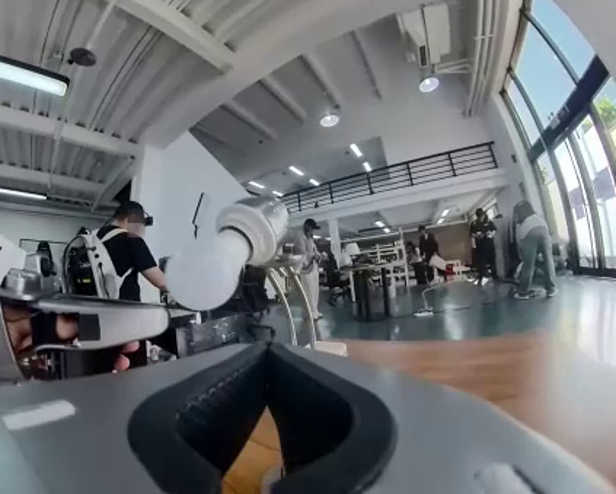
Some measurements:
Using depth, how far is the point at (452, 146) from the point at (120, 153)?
7.6 m
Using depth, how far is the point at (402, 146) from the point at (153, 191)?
6.5 m
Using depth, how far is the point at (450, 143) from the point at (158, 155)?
7.0 m
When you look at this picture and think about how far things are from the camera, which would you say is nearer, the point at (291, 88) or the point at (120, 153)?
the point at (120, 153)
